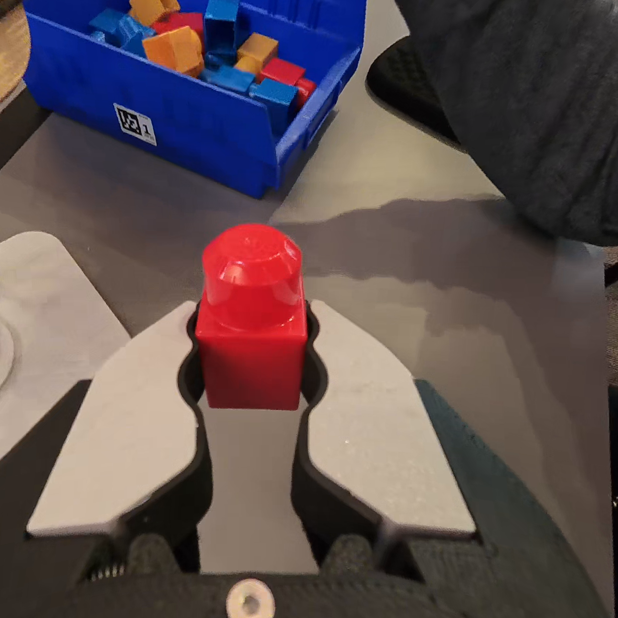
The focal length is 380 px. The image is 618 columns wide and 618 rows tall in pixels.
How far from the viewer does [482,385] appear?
0.33m

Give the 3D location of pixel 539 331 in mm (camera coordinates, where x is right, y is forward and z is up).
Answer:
(191, 361, -23)

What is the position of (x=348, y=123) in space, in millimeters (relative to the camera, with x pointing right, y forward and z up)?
(37, 451, 200)

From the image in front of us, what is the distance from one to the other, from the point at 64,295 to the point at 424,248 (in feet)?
1.05

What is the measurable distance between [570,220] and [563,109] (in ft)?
0.29

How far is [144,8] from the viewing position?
42.5cm

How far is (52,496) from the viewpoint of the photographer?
5.7 cm

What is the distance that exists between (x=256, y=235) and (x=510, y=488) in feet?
0.26

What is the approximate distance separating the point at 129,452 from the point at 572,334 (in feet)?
1.29

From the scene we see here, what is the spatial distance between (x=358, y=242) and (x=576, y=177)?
166 mm

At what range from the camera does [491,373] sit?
0.33 metres

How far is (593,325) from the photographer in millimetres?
375

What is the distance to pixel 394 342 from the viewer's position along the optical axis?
33.1 centimetres

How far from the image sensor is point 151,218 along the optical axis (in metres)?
0.34

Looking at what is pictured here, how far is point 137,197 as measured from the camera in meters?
0.35

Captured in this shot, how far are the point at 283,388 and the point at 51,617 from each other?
0.08 meters

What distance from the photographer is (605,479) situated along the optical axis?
1.012ft

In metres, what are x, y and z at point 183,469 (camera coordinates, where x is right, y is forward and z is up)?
(-0.023, 0.065, -0.030)
